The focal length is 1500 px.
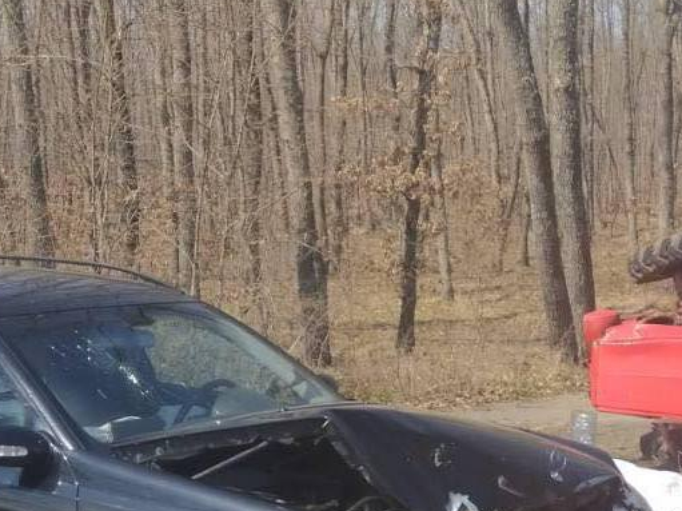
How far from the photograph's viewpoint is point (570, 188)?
17381 millimetres

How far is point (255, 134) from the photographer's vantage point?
15193 mm

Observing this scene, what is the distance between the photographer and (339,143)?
23301 millimetres

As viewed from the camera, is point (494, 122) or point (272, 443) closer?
point (272, 443)

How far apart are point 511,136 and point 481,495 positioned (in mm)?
35796

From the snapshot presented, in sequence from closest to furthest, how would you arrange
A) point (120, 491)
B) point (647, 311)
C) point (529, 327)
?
point (120, 491)
point (647, 311)
point (529, 327)

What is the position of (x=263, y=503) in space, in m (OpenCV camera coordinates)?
(-0.26, 0.83, 4.99)

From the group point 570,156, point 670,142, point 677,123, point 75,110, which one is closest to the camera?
point 75,110

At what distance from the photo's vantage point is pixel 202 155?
14.1 meters

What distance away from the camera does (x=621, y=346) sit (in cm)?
962

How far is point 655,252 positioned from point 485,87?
2168cm

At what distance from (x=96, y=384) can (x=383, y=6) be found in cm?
2730

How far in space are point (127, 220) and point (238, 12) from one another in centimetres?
239

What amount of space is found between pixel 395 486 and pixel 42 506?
4.08ft

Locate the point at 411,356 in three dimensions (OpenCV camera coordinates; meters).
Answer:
(0.78, 1.11, 16.42)

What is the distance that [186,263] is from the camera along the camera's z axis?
1431 centimetres

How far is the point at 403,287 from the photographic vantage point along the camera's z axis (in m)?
19.3

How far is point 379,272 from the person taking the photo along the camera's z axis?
22.4 m

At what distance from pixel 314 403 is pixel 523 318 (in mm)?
18009

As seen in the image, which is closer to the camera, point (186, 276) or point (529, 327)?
point (186, 276)

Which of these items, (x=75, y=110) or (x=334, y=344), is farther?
(x=334, y=344)

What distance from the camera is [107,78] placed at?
13787mm

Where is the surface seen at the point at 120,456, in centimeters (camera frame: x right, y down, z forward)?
(-77, 71, 526)
